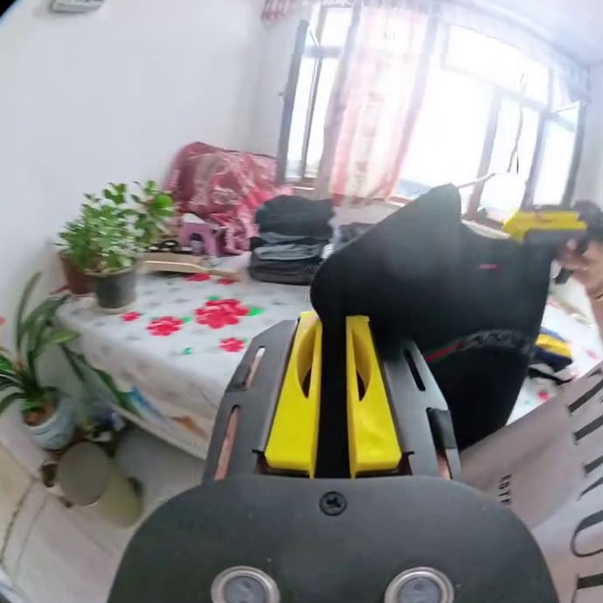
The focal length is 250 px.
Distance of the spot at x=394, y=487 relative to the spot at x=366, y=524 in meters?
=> 0.012 m
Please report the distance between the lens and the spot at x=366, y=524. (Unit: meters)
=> 0.039 m
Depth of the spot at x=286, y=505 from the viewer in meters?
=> 0.045 m
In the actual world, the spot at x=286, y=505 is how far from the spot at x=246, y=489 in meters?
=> 0.010 m
